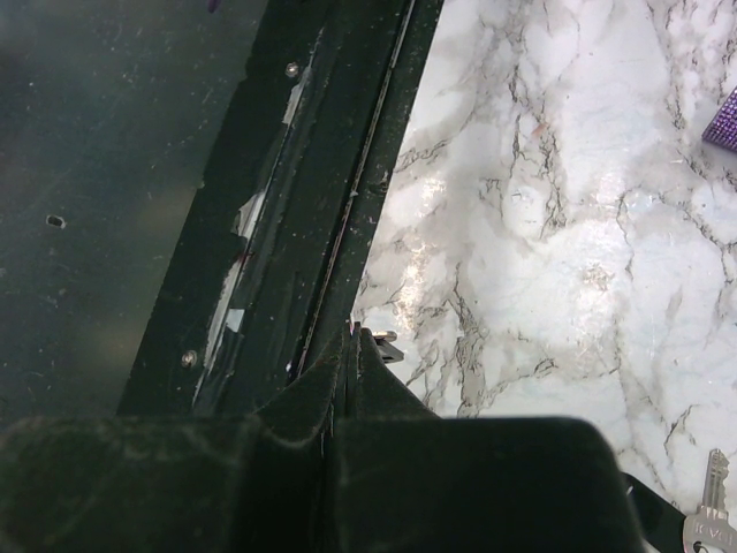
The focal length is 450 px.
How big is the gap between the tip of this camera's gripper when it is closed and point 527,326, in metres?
0.15

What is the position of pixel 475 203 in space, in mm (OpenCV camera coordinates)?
(68, -49, 296)

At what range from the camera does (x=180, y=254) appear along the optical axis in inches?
13.60

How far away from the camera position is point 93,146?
40.6 centimetres

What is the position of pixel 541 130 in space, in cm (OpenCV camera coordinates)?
(11.3, -9.8, 29.8)

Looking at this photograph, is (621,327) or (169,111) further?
(169,111)

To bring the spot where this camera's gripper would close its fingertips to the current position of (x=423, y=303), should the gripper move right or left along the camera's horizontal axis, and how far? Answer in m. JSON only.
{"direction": "right", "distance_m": 0.039}

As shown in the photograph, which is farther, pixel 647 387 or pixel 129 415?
pixel 129 415

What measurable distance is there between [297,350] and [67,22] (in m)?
0.45

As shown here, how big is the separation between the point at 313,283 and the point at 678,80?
0.883ft

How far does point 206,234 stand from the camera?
0.34 meters

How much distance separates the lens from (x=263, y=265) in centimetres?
32.6

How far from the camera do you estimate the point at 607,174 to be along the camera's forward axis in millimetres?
278

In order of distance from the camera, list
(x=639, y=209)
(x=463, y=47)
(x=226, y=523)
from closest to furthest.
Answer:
(x=226, y=523), (x=639, y=209), (x=463, y=47)

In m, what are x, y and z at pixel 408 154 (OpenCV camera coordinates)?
(0.026, -0.087, 0.319)

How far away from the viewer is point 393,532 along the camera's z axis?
29mm

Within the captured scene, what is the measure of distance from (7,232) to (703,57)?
561mm

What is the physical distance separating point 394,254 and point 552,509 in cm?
27.3

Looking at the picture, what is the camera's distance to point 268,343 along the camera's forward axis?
0.31 metres

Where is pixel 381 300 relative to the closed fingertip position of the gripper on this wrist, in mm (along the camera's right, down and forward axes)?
(13, -6, 146)

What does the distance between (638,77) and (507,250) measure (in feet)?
0.47

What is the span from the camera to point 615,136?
0.930 feet

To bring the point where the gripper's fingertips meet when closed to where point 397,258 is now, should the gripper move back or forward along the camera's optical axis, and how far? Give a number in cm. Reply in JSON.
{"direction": "forward", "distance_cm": 15.1}

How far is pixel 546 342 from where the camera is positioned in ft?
0.85

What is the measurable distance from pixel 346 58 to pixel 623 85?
7.97 inches

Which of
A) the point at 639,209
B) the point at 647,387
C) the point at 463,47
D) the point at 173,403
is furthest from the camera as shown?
the point at 463,47
